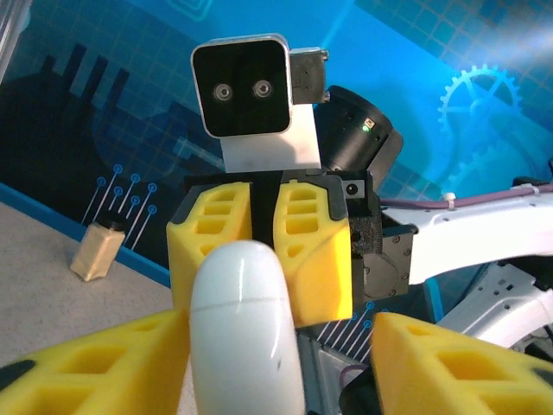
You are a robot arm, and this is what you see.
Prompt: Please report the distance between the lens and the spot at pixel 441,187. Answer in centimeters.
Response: 65.0 centimeters

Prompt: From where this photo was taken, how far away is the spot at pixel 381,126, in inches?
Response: 9.2 inches

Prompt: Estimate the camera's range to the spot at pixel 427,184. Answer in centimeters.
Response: 64.9 centimeters

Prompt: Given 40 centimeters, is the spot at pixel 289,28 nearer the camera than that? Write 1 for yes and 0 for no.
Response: 0

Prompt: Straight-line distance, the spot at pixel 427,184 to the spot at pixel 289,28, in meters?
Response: 0.388 meters

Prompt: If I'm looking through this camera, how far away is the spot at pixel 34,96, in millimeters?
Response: 612 millimeters

